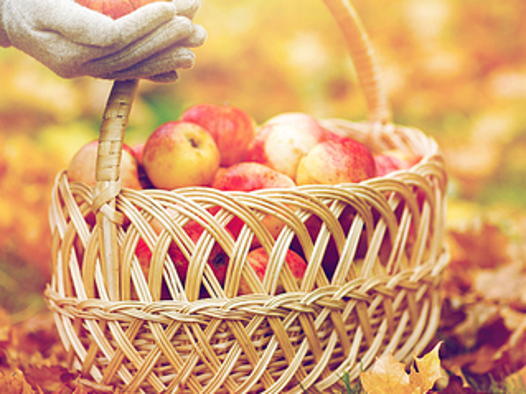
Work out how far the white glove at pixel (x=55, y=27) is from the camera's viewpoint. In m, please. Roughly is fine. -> 0.54 meters
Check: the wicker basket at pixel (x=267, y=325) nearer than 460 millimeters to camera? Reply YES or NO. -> NO
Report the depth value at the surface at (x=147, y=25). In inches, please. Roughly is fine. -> 21 inches
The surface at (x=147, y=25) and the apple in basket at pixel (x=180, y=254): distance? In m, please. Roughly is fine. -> 0.20 meters
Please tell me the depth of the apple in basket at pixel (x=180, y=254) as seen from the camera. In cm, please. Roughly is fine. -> 60 centimeters
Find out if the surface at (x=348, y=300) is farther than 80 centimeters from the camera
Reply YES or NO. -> NO
